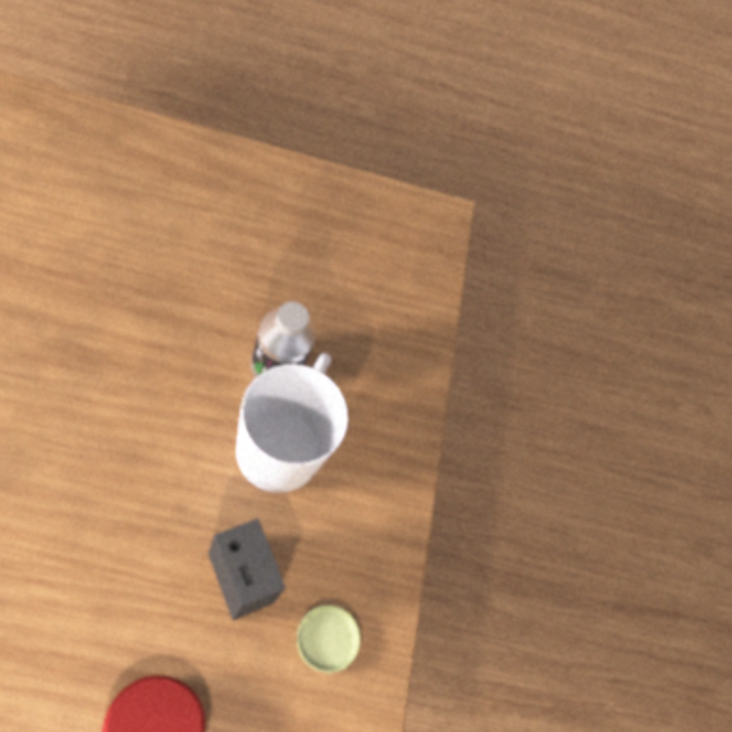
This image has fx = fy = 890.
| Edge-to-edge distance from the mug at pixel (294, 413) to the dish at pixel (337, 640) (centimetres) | 11.5 |
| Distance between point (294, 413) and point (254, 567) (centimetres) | 18.9 |
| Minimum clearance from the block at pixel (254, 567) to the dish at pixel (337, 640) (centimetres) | 3.0 |
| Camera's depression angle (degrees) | 63 |
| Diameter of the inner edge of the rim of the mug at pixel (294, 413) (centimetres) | 9.5 |
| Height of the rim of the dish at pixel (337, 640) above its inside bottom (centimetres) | 0.9 |
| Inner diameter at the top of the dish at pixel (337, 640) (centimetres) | 5.6 |
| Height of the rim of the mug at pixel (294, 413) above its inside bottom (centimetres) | 10.2 |
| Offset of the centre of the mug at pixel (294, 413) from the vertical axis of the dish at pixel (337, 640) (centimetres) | 18.7 |
